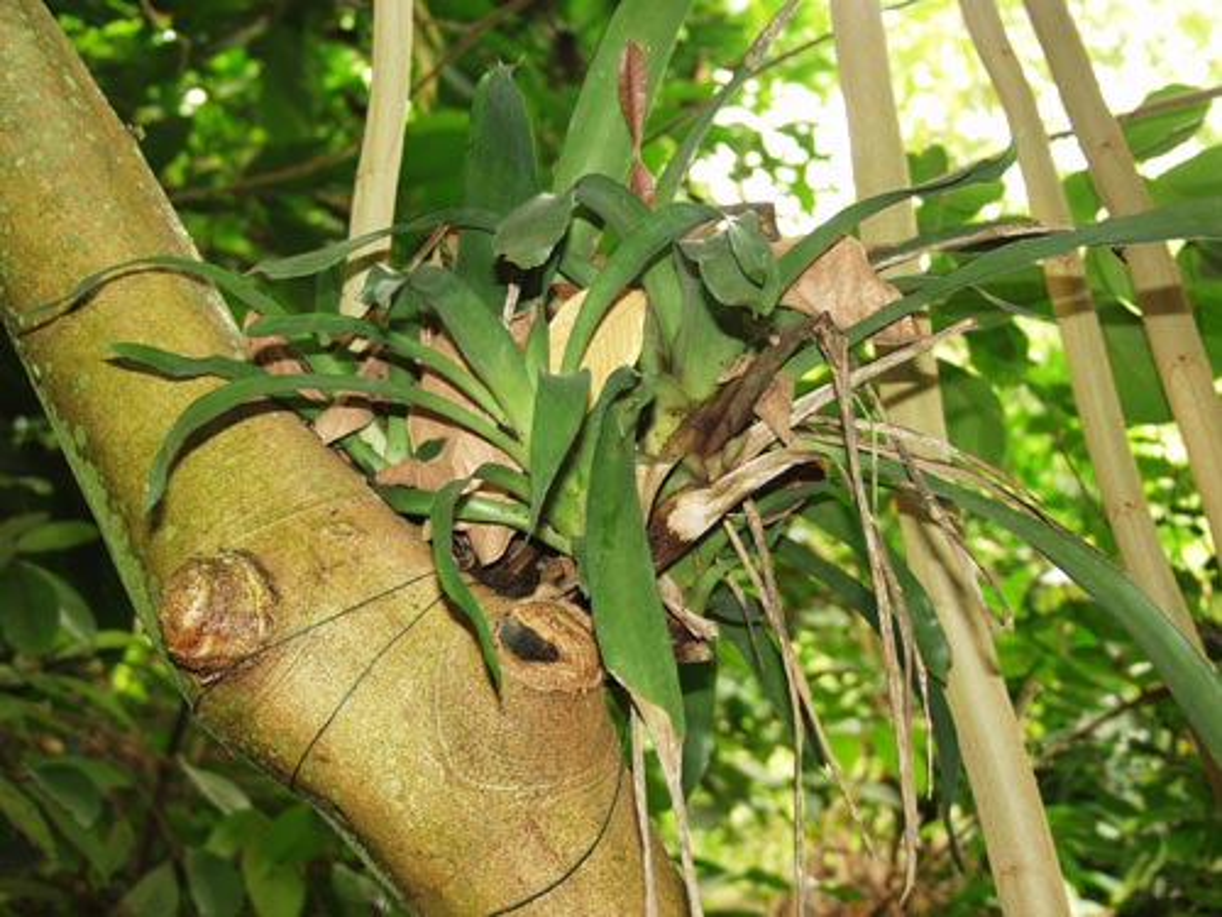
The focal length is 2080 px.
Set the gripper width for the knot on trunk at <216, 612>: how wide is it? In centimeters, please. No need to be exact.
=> 6 centimeters
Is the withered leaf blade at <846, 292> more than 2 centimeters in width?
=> yes
